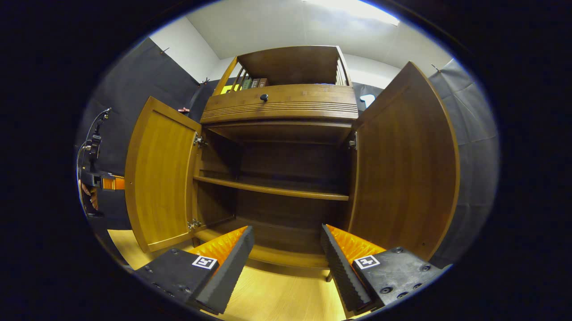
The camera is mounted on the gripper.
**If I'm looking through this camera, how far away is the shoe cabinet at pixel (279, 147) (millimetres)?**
The depth is 769 millimetres.

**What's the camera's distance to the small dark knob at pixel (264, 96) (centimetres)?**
That's 41.1 centimetres.

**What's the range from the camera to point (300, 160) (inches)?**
Roughly 28.9 inches from the viewpoint.

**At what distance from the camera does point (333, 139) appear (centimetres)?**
57.0 centimetres or so.

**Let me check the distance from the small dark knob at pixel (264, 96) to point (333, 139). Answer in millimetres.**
That's roughly 335 millimetres.

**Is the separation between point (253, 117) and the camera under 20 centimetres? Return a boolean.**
false

